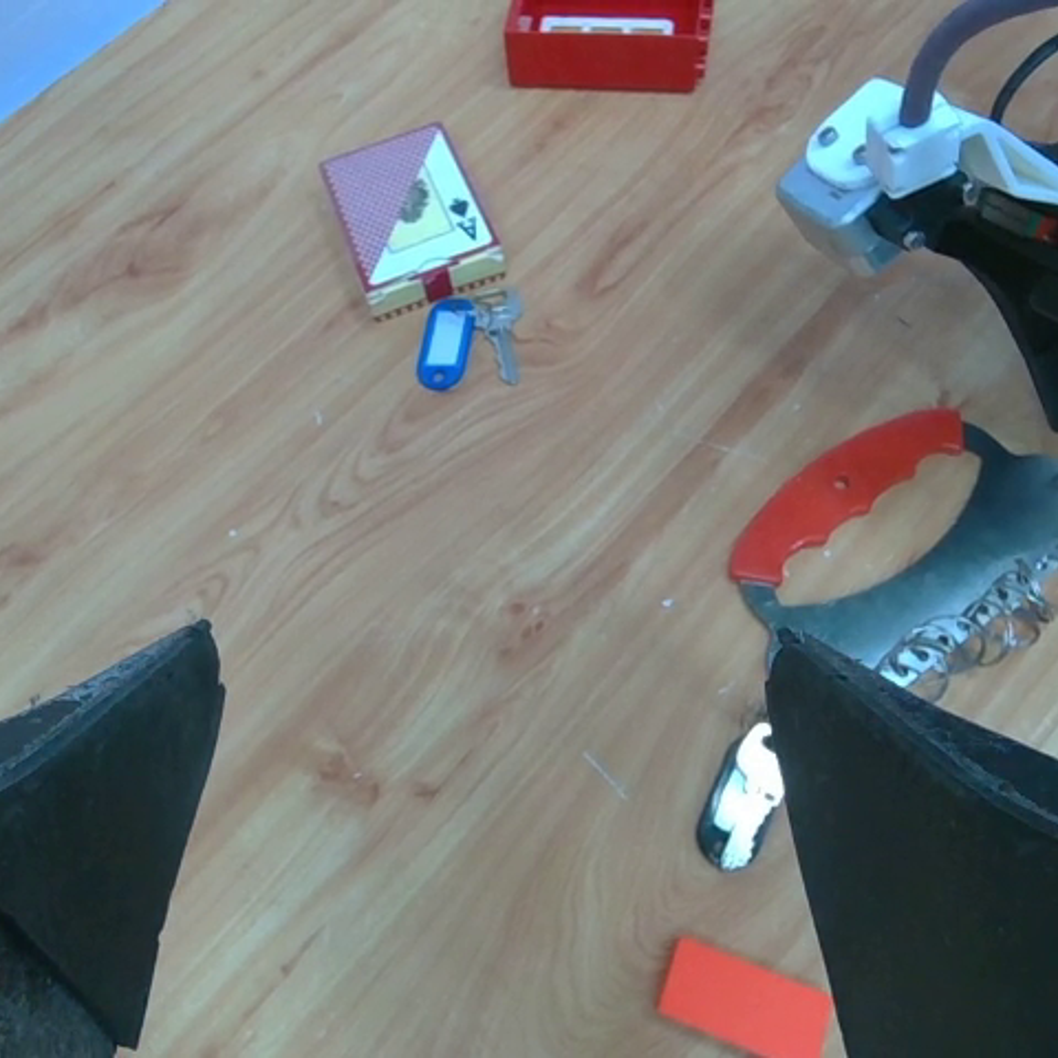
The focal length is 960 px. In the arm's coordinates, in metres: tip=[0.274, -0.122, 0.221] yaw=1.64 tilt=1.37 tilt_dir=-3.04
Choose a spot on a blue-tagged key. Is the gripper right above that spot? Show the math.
Blue-tagged key: pixel (455, 318)
Going straight down, the gripper lands at: (586, 858)
Offset right in the image ≈ -0.051 m
Offset up in the image ≈ 0.235 m
Image right, in the arm's axes = (cos(yaw), sin(yaw)) = (cos(1.64), sin(1.64)) = (-0.069, 0.998)
Image up, in the arm's axes = (-sin(yaw), cos(yaw)) = (-0.998, -0.069)
Move = offset right × image right + offset up × image up = -0.051 × (-0.069, 0.998) + 0.235 × (-0.998, -0.069) = (-0.231, -0.067) m
Target = tip + move = (0.274, -0.122) + (-0.231, -0.067) = (0.043, -0.189) m
Distance to move = √((-0.231)² + (-0.067)²) = 0.241 m
Lined up (within 0.02 m)? 0.241 ≥ 0.02, so no
